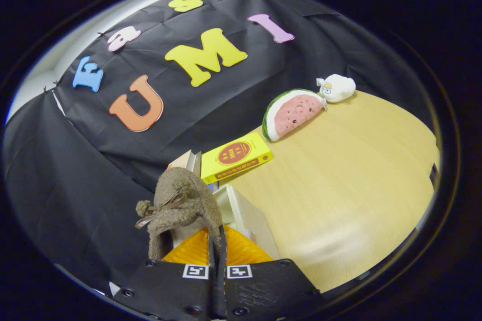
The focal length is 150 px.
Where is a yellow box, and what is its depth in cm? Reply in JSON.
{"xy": [246, 152], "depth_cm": 54.6}
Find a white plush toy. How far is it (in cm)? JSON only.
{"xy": [331, 92], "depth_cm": 43.8}
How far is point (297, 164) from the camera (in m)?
0.432
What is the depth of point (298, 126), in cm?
52.6
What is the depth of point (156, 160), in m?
0.888
